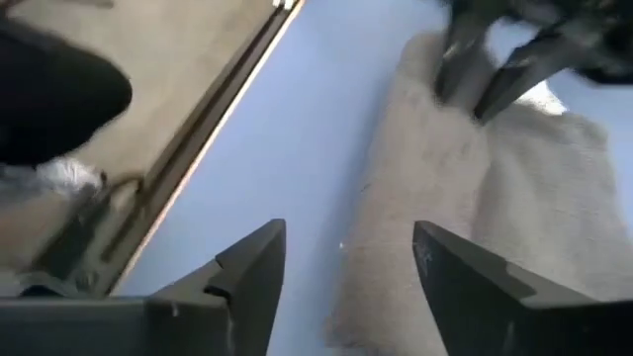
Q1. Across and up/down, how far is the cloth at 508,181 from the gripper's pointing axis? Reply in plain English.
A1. Move 4.8 in right and 0.9 in down.

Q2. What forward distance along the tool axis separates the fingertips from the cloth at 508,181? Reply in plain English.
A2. That'd be 4.4 in.

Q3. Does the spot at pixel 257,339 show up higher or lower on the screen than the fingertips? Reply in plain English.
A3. The spot at pixel 257,339 is lower in the image.

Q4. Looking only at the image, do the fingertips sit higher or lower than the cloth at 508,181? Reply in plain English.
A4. In the image, the fingertips appear lower than the cloth at 508,181.

